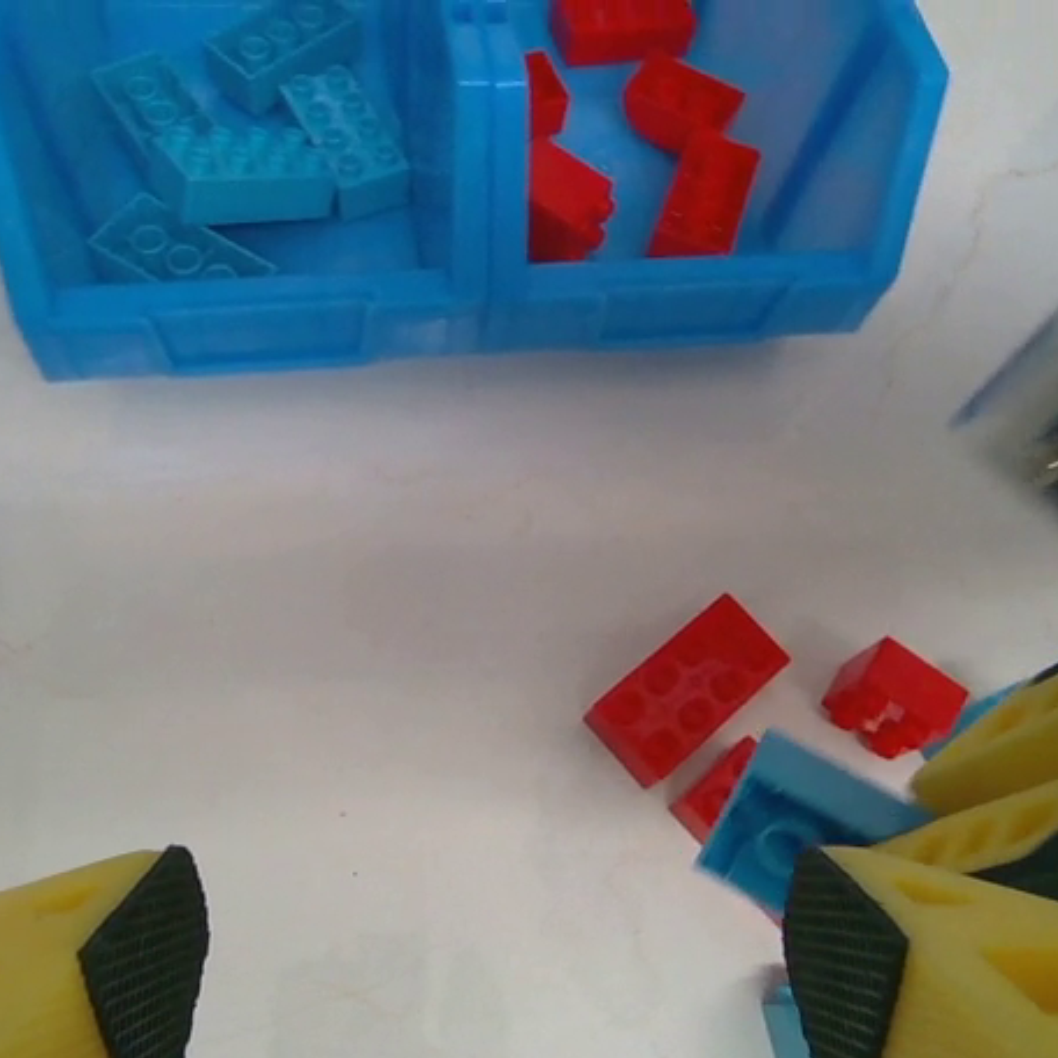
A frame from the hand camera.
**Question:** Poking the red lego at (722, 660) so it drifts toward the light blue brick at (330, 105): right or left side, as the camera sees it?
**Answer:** Right.

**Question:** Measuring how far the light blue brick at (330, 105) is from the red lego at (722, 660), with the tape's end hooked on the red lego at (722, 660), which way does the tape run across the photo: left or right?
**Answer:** Left.

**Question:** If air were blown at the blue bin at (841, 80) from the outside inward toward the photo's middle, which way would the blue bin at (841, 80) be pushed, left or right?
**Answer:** Left.

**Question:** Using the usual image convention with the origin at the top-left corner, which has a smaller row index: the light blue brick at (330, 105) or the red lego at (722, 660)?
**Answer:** The light blue brick.

